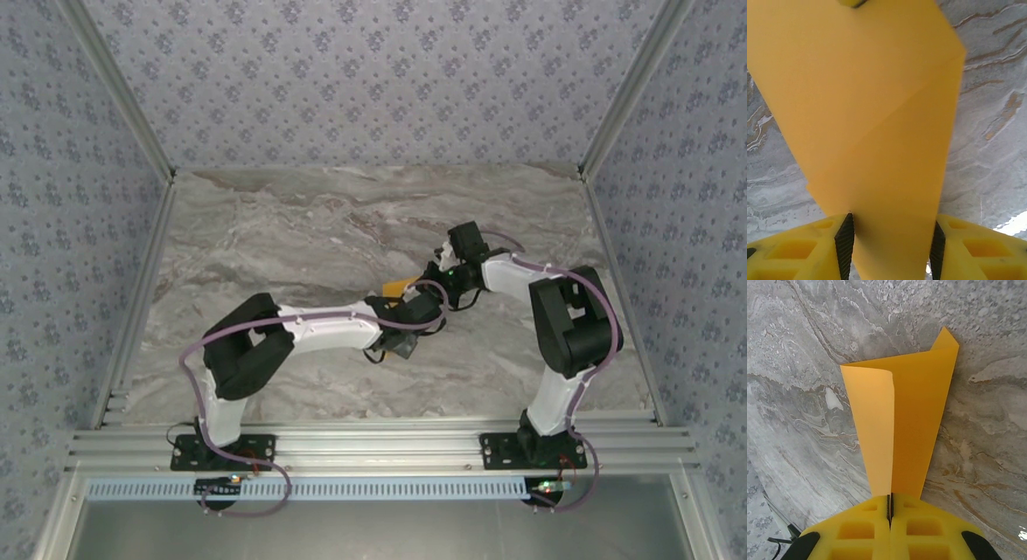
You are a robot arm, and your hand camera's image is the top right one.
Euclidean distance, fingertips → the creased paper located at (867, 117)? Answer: 46 millimeters
